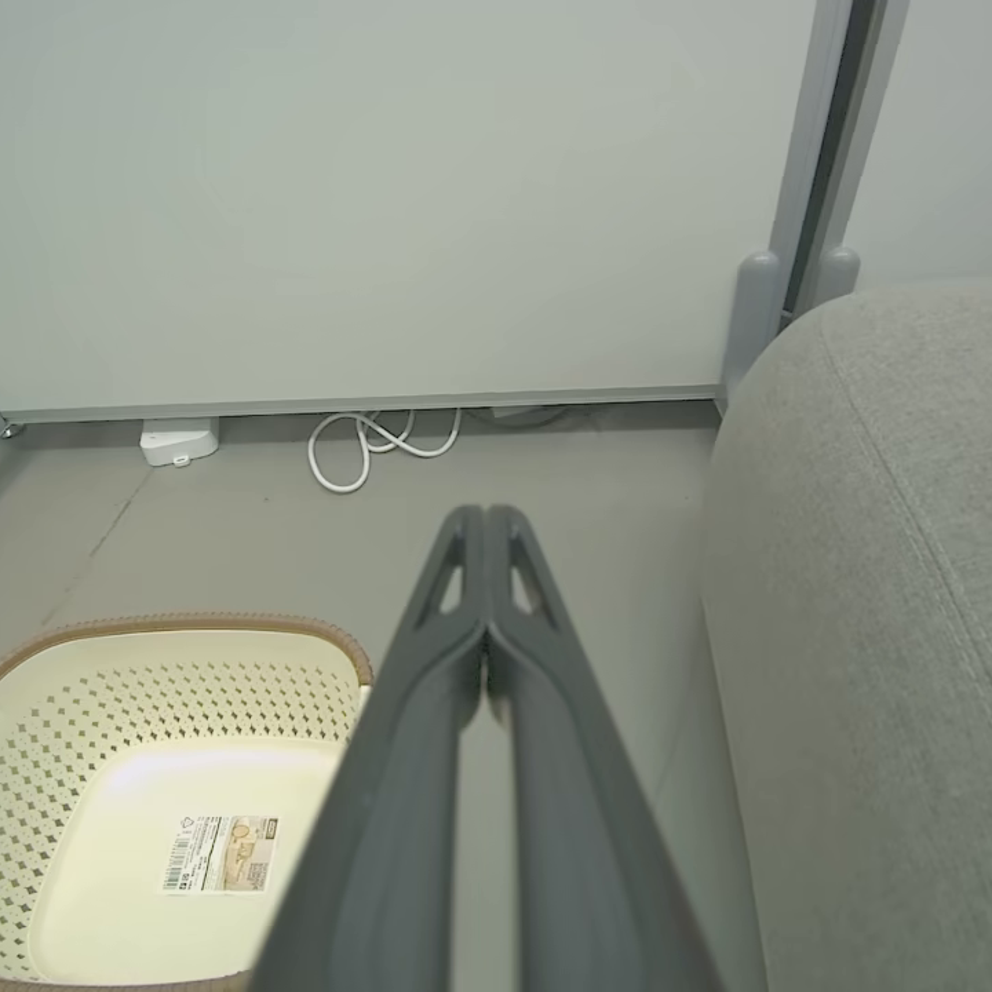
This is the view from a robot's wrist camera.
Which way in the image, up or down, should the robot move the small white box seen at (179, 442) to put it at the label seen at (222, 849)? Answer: Down.
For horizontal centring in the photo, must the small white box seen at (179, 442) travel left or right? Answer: Right.
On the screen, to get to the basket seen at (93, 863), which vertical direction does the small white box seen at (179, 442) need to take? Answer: Down.
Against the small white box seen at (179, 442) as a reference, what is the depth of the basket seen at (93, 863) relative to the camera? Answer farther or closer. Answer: Closer.
